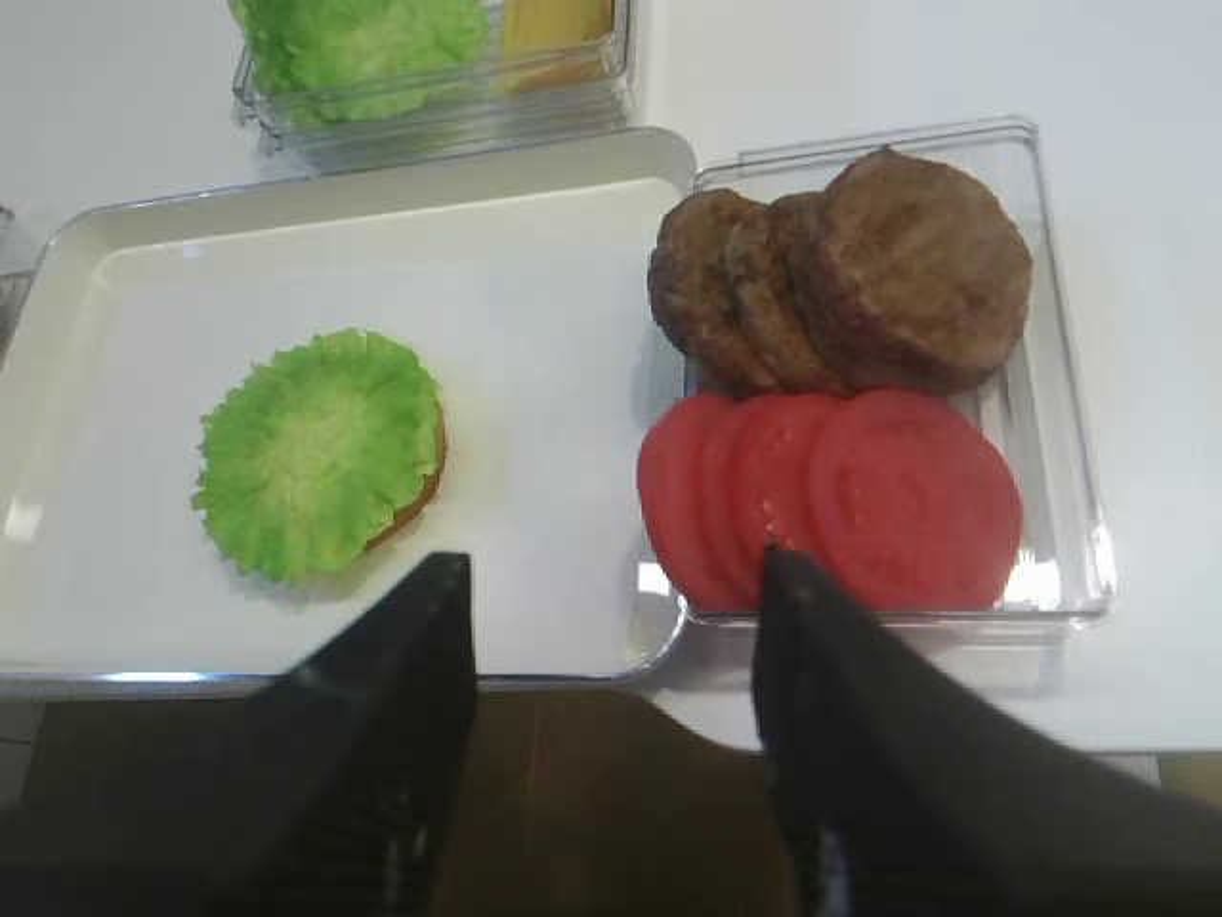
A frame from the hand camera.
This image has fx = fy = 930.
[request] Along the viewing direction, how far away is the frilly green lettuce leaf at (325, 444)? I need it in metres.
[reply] Around 0.411 metres.
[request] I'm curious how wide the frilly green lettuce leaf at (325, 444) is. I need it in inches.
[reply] Around 4.6 inches.
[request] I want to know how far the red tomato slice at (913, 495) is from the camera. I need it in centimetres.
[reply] Around 32.6 centimetres.
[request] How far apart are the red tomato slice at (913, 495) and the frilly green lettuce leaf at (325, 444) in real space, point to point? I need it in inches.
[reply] Around 9.7 inches.
